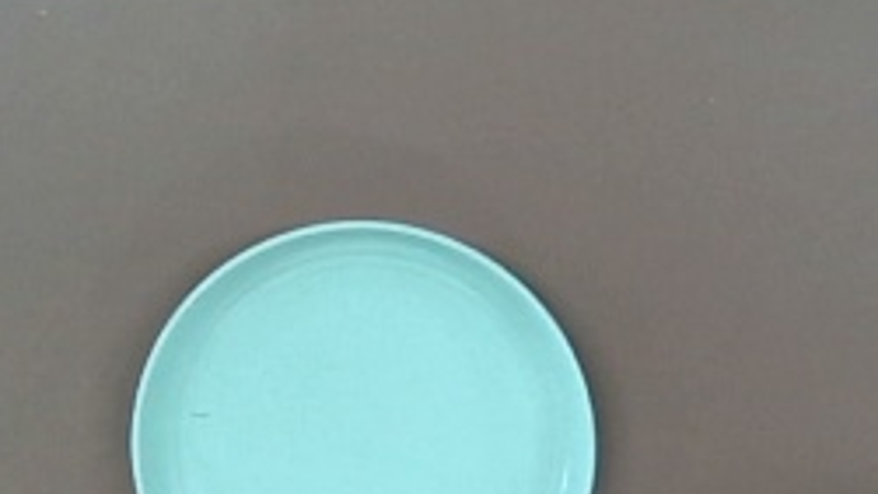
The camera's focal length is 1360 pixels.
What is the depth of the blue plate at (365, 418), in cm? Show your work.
Real span ≈ 19.8 cm
Opposite edges: (134, 446), (592, 446)
Span in the image = 592 - 134 = 458 px
Depth = focal length × real span / span in the image = 1360 × 19.8 / 458 = 58.8 cm
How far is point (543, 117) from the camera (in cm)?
57.6
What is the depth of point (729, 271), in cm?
59.0
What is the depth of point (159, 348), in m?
0.571
